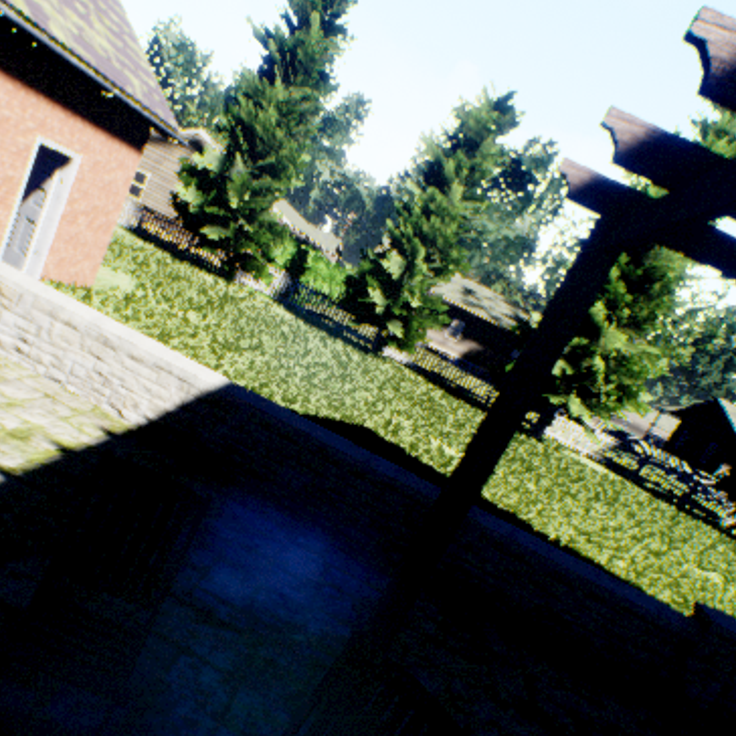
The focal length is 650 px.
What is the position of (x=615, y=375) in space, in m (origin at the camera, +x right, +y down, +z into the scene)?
(8.71, 0.41, 24.34)

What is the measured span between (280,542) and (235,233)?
21.8 metres

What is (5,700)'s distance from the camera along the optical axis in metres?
2.51

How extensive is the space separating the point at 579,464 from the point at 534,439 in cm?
193

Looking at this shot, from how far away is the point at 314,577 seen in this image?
16.8 feet

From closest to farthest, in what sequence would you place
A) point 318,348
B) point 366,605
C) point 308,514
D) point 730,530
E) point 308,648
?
point 308,648, point 366,605, point 308,514, point 318,348, point 730,530

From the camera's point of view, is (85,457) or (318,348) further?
(318,348)

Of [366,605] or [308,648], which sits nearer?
[308,648]

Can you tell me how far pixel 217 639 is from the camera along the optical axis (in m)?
3.68

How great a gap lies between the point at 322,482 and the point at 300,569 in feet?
4.15

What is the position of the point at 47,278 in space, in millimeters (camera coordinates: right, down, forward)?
(-5613, -1546, 11005)

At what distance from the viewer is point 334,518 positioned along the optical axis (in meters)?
6.29

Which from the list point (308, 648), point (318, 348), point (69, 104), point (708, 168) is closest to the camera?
point (708, 168)

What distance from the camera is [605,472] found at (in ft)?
90.4

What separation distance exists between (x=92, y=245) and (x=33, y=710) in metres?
10.9

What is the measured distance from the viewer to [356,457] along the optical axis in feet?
20.4

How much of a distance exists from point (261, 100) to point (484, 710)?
78.7 ft

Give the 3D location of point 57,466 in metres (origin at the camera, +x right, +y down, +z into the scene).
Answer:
(-2.42, 0.76, 4.74)

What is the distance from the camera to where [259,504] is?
600 centimetres

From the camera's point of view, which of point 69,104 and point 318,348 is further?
point 318,348

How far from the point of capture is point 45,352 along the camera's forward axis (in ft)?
20.9

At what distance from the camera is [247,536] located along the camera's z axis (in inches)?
205

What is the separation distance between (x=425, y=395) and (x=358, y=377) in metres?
4.40
